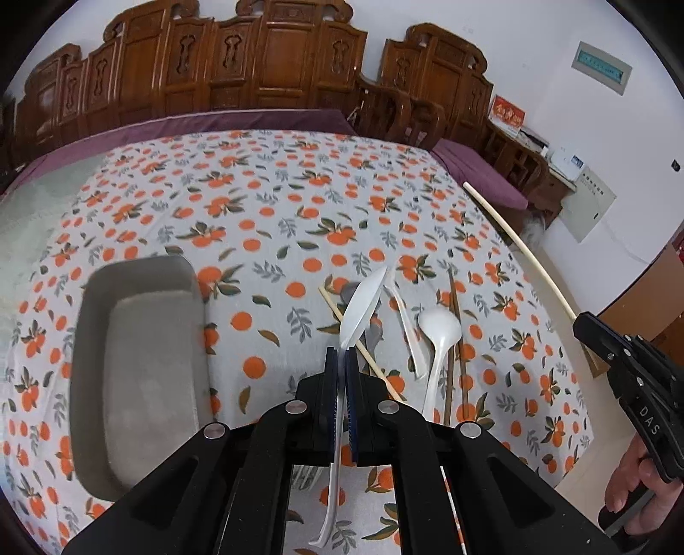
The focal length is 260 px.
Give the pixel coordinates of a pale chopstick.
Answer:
[364, 349]

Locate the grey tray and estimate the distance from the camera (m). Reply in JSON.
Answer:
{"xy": [132, 366], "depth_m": 0.181}

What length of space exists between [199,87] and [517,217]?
1.57 meters

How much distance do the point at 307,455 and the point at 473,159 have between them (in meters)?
1.37

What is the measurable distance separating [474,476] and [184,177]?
0.49 metres

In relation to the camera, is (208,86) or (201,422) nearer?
(201,422)

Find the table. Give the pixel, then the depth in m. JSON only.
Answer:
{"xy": [299, 205], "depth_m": 0.365}

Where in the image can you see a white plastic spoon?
(361,305)

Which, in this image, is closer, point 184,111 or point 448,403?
point 448,403

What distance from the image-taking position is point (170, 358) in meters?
0.20

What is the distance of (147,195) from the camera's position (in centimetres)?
31.7

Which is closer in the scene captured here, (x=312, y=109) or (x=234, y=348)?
(x=234, y=348)

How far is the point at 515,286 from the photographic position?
15.02 inches

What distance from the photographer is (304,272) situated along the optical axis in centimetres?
29.6

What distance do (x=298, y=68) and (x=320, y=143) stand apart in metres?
0.75

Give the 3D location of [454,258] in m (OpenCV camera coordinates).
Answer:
(0.172, -0.049, 0.375)

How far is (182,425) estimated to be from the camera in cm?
16.9

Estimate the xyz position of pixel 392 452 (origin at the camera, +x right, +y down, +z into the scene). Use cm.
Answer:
(1.5, 4.8, 6.6)

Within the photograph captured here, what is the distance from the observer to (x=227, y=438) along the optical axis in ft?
0.21

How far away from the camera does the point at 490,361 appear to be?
0.916 ft

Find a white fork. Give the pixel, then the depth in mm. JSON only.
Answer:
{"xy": [406, 324], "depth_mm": 285}

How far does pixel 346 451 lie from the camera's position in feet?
0.63
